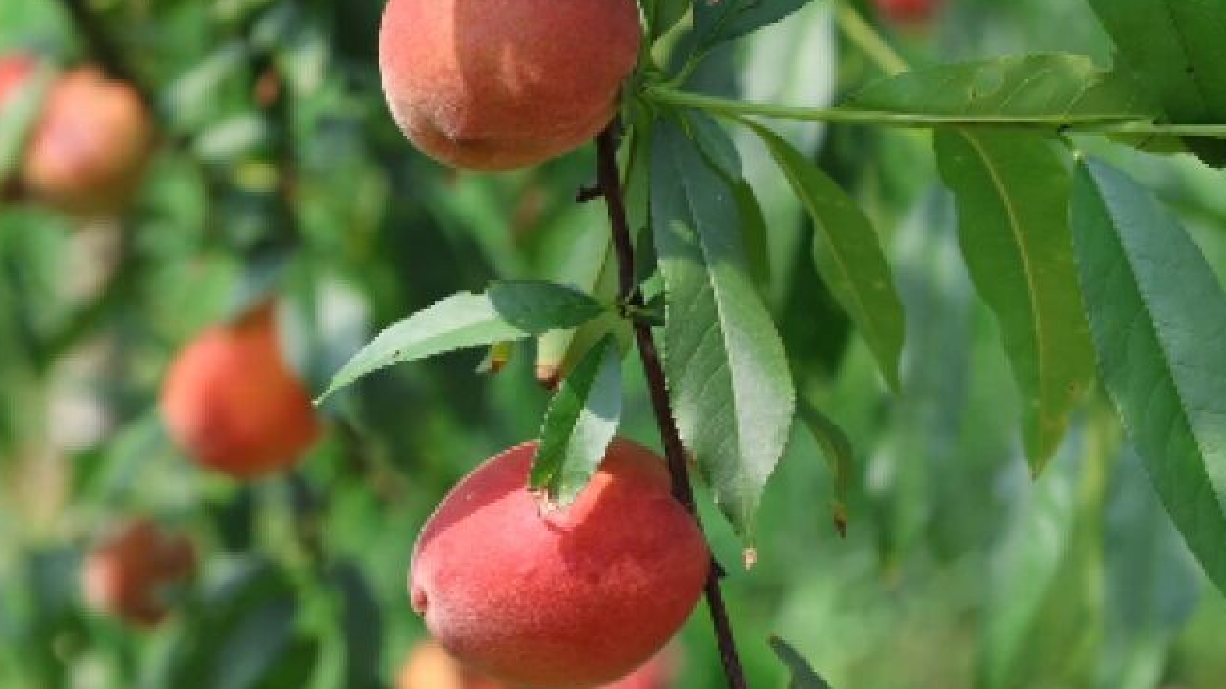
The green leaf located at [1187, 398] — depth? That's 32.3 in.
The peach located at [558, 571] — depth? That's 33.6 in.
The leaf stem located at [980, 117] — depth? That's 33.4 in.
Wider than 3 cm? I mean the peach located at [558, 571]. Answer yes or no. Yes.
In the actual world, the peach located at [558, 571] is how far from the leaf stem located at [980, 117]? Roughly 5.4 in in a straight line.
